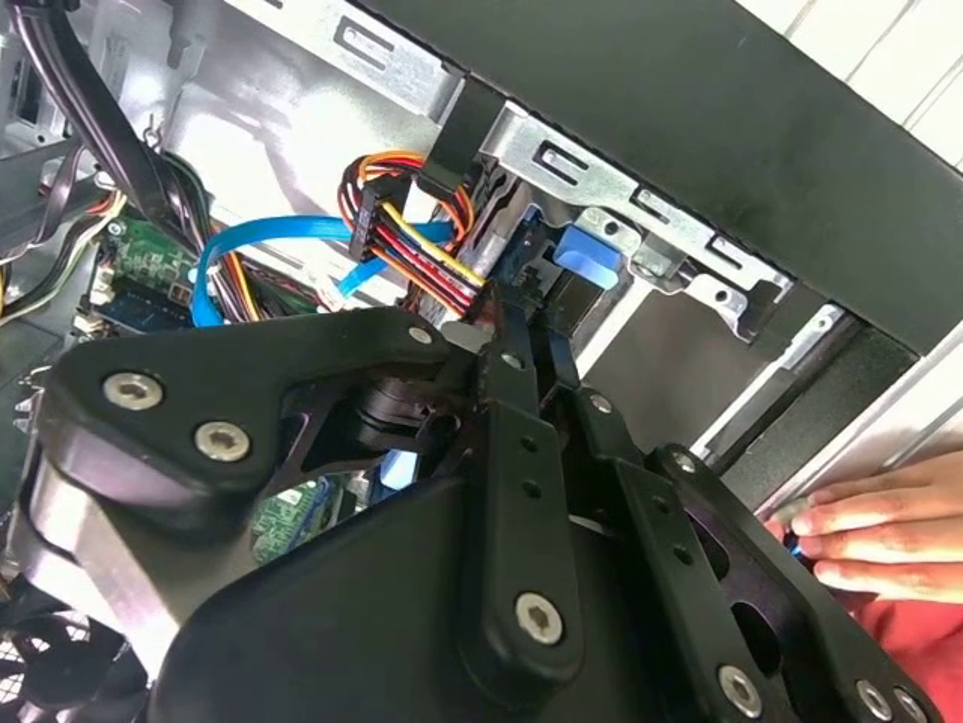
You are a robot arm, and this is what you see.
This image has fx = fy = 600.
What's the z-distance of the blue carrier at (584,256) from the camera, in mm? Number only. 149
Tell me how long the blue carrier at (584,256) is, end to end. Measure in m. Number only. 0.017
